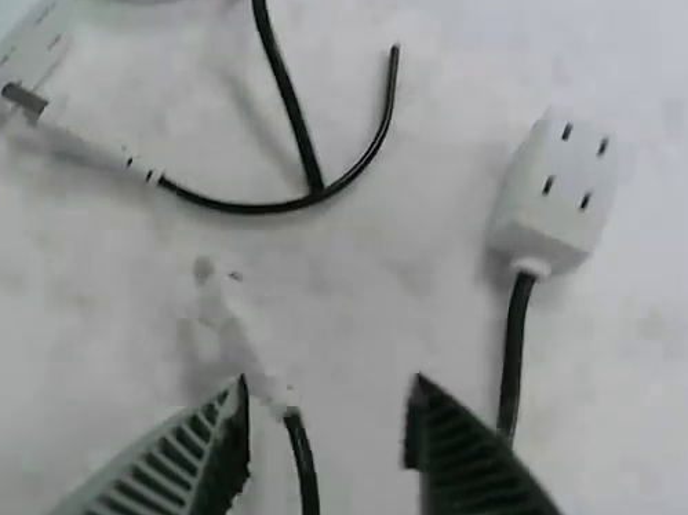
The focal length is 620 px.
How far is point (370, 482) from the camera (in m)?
0.172
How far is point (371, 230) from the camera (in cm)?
20.4
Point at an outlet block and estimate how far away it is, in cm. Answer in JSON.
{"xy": [554, 193], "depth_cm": 18.9}
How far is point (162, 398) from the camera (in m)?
0.179
